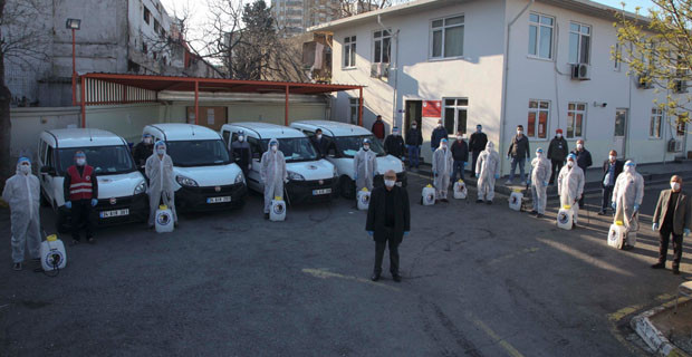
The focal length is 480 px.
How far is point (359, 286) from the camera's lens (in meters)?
6.99

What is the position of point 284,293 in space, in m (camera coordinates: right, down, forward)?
(-0.86, 1.60, 6.61)

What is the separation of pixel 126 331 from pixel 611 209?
12.2m

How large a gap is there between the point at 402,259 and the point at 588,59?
1450 centimetres

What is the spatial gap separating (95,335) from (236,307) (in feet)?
5.27

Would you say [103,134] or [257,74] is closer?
[103,134]

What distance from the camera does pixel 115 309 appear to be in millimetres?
6008

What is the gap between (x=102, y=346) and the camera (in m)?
5.08

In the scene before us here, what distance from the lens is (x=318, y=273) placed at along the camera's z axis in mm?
7434

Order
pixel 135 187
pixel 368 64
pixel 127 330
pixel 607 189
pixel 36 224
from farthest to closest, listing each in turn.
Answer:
pixel 368 64, pixel 607 189, pixel 135 187, pixel 36 224, pixel 127 330

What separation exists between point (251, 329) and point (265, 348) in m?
0.50

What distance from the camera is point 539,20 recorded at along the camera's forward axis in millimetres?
16703

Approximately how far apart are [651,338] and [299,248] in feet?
17.9

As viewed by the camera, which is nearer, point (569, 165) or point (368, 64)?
point (569, 165)

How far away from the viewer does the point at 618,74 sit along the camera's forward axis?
19859 mm

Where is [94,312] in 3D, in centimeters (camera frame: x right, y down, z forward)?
(-311, 166, 591)

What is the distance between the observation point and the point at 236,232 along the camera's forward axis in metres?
9.76

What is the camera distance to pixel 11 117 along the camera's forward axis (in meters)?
12.5

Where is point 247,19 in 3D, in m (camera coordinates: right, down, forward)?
(-6.56, -10.57, 31.80)

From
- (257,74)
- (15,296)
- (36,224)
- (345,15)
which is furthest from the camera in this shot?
(345,15)

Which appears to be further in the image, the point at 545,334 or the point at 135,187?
the point at 135,187

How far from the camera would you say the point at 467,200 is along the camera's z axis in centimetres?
1368

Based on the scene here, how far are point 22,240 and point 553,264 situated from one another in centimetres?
869
